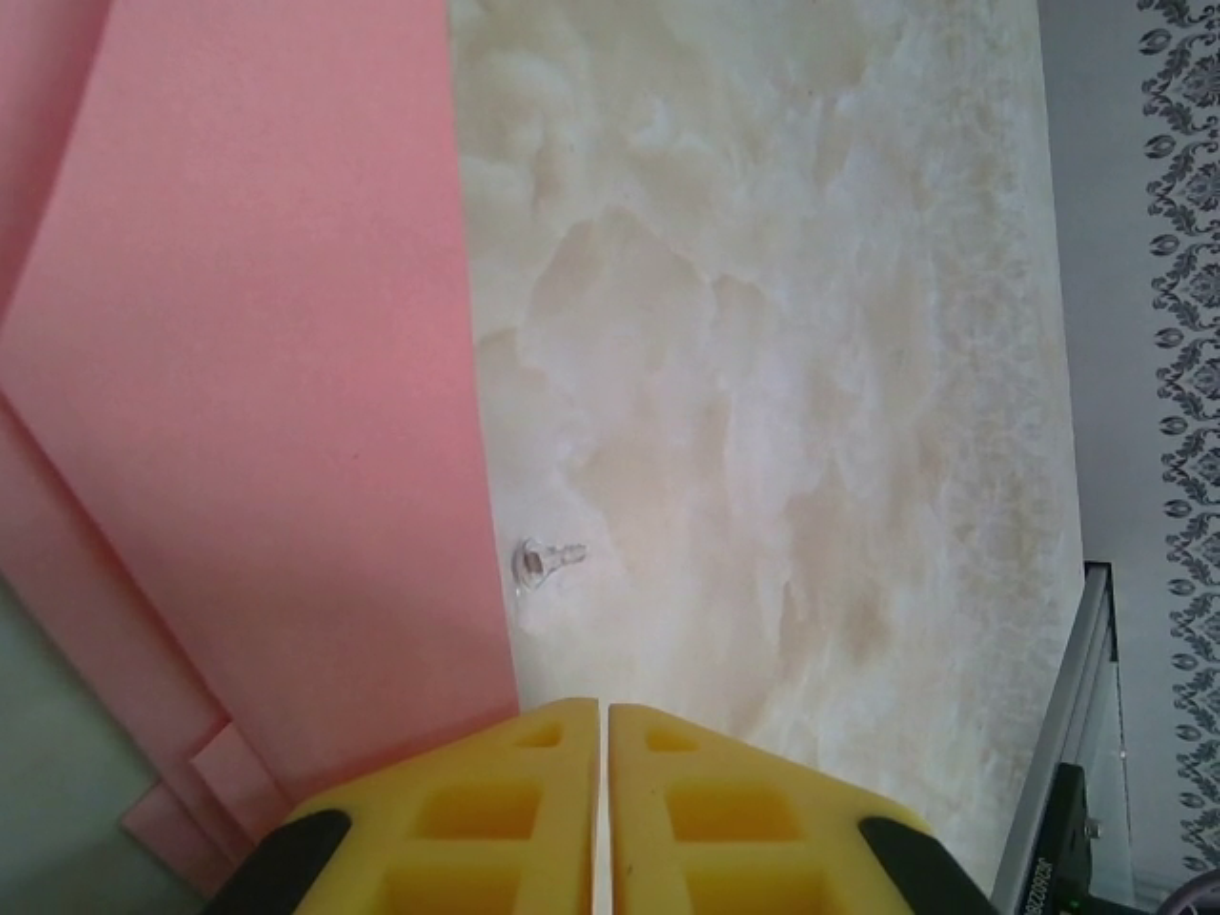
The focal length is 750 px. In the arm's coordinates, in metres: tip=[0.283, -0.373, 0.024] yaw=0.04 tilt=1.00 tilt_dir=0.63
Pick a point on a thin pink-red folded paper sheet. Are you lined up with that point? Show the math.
Thin pink-red folded paper sheet: at (265, 382)
Where the gripper would land if it went straight down: (539, 721)
Gap right in the picture ≈ -0.039 m
Gap up in the picture ≈ 0.042 m
Picture right, in the arm's axes = (cos(yaw), sin(yaw)) = (cos(0.04), sin(0.04)) = (0.999, 0.040)
Picture up, in the arm's axes = (-sin(yaw), cos(yaw)) = (-0.040, 0.999)
Move = gap right × picture right + gap up × picture up = -0.039 × (0.999, 0.040) + 0.042 × (-0.040, 0.999) = (-0.041, 0.040) m
Target = tip + move = (0.283, -0.373) + (-0.041, 0.040) = (0.242, -0.333) m
Distance to move = √((-0.041)² + 0.040²) = 0.057 m
Lined up (within 0.02 m)? 0.057 ≥ 0.02, so no
